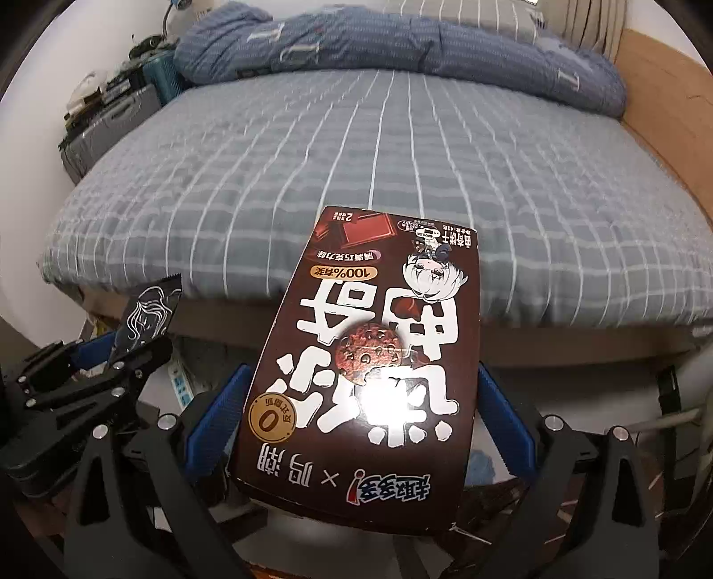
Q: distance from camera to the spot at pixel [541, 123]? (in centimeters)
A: About 46.8 cm
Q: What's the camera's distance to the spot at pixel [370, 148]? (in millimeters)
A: About 335 mm
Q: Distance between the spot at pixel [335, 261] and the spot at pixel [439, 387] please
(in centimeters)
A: About 7.5 cm
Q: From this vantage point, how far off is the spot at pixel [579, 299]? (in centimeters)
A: About 23.2 cm
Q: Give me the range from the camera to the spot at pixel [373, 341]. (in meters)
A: About 0.107 m
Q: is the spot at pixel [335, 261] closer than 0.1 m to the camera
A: No
